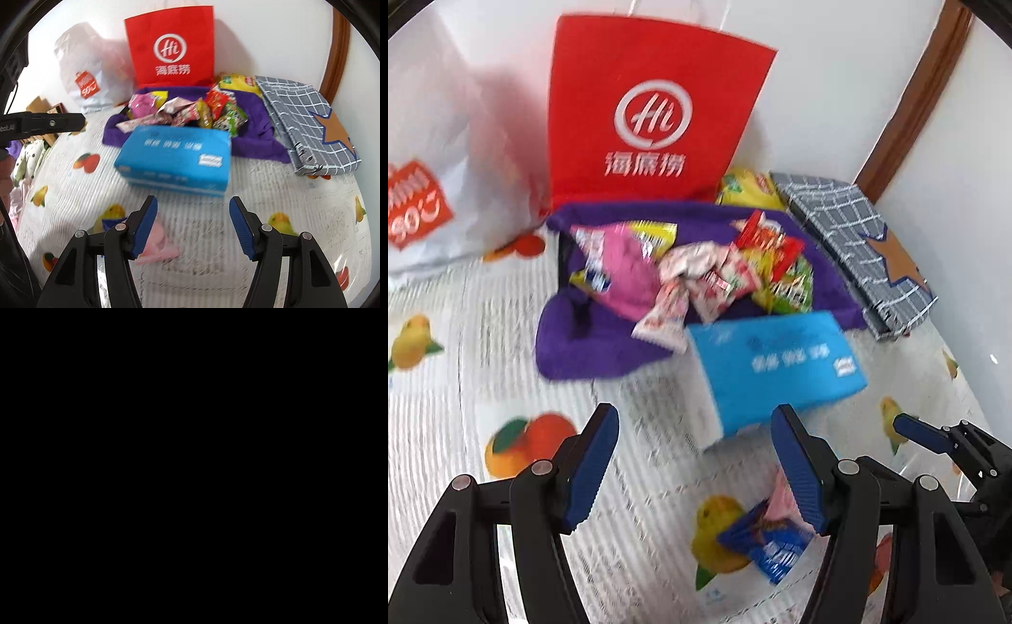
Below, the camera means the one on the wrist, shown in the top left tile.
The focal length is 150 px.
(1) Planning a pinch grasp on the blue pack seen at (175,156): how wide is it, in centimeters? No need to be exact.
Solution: 9 cm
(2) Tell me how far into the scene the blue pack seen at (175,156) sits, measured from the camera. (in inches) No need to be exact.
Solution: 7 in
